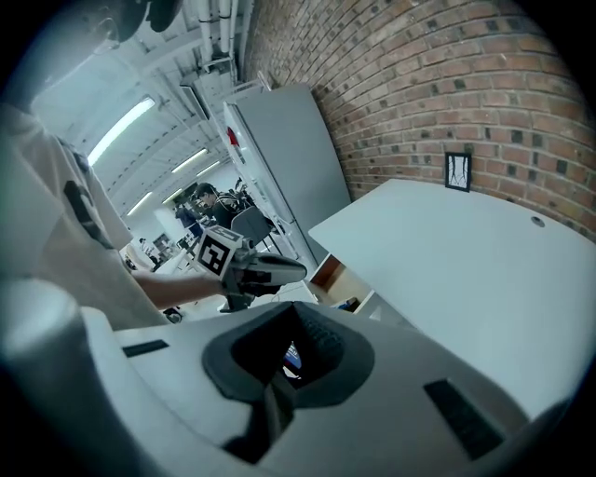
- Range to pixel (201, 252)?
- 20.6cm
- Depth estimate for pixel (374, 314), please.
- 50.7cm
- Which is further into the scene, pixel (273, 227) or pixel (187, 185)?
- Pixel (187, 185)
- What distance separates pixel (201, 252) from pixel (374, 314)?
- 65.3cm
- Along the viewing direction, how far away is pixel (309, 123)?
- 78.8cm
